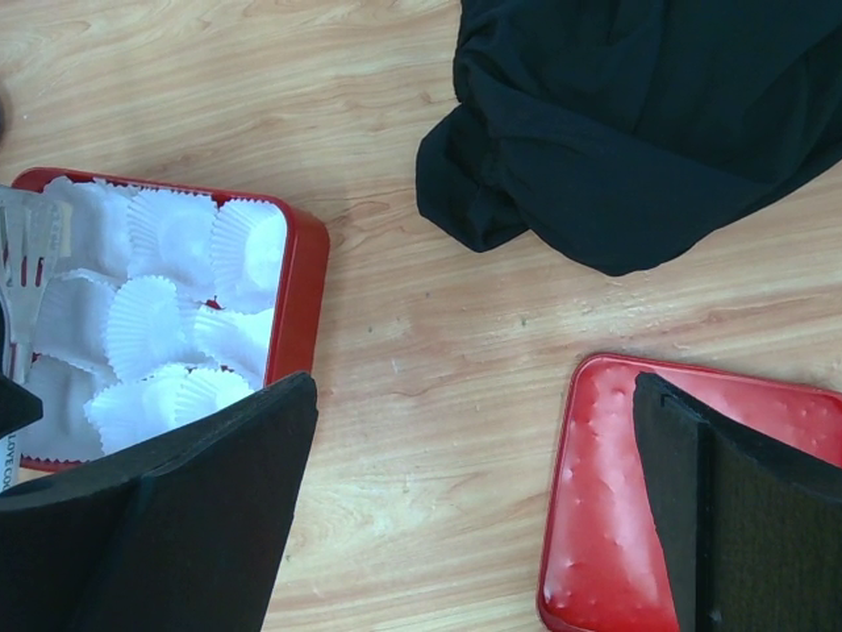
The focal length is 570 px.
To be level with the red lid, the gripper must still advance 6 cm.
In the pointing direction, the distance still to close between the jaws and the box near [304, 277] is 17 cm.
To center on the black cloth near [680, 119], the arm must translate right.
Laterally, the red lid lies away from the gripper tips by 8 cm right.
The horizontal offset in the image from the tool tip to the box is 12 cm left.
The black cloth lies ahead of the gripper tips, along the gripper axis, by 22 cm.
